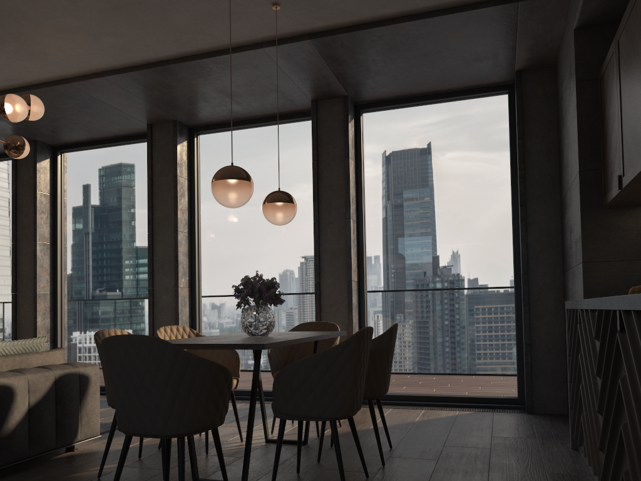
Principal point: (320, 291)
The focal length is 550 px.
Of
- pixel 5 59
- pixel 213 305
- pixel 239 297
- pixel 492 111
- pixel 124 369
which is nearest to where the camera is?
pixel 124 369

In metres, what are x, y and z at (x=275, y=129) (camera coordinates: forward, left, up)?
(5.92, 0.48, 1.73)

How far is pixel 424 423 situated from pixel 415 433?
373 mm

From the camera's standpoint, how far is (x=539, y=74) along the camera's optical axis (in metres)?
4.85

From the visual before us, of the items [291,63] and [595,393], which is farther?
[291,63]

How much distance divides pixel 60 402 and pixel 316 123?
3461mm

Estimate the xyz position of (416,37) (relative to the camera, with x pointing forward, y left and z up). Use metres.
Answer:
(4.25, -0.74, 1.95)

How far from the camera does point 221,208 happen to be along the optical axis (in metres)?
6.09

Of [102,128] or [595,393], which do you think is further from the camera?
[102,128]

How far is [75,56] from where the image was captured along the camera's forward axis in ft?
15.0

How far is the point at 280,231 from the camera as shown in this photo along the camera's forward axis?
5.87 meters

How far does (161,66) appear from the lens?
4670 mm

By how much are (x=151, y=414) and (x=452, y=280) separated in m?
3.60

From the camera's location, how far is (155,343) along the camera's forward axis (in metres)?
2.31

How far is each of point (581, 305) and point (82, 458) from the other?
123 inches

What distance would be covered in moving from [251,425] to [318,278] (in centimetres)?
266

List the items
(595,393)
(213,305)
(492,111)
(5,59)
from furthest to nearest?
(213,305), (492,111), (5,59), (595,393)

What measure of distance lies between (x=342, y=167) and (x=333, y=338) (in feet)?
6.11

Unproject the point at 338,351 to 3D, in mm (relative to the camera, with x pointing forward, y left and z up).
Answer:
(2643, -88, -286)

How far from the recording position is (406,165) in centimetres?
547

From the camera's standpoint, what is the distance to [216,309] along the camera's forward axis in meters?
6.07

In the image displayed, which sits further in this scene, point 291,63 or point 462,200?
point 462,200

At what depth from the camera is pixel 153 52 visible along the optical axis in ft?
14.8
